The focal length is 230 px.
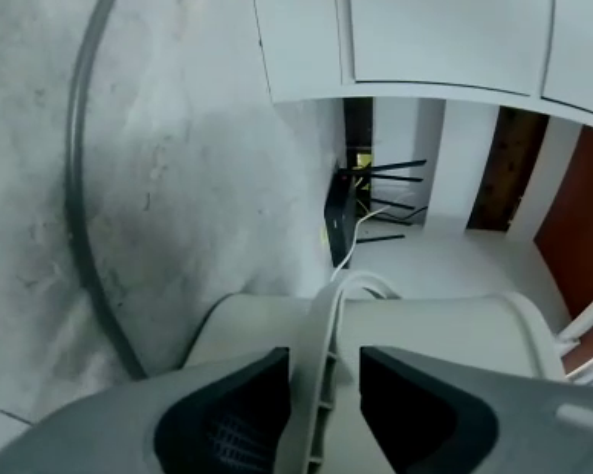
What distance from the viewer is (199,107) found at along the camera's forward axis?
0.146 metres

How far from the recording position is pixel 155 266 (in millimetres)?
128

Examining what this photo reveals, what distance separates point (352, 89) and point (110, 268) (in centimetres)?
24.3

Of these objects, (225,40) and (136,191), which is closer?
(136,191)

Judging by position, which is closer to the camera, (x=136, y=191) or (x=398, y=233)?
(x=136, y=191)

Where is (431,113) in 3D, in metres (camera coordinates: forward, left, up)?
(0.575, -0.399, 0.376)

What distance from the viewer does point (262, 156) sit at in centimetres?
23.7

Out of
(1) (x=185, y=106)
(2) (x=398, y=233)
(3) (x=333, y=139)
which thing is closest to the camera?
(1) (x=185, y=106)

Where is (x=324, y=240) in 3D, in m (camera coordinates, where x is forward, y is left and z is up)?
(0.540, -0.066, -0.009)

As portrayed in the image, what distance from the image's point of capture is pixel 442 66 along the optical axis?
15.8 cm

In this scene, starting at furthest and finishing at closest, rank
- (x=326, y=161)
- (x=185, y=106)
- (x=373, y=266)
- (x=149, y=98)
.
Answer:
(x=373, y=266) > (x=326, y=161) > (x=185, y=106) > (x=149, y=98)

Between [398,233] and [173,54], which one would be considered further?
[398,233]

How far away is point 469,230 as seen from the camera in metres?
0.713

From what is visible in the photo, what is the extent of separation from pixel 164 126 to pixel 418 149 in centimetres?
75.0

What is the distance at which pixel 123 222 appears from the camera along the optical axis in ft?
0.351

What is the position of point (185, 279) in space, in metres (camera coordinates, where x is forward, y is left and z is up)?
(0.152, 0.076, -0.029)

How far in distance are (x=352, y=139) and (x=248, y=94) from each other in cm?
59.9

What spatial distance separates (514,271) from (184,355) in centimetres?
86.0

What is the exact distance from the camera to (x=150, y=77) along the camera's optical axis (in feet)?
0.346

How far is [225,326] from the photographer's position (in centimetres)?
15.1

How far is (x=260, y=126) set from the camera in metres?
0.226

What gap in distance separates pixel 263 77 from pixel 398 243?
657mm

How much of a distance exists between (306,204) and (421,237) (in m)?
0.537
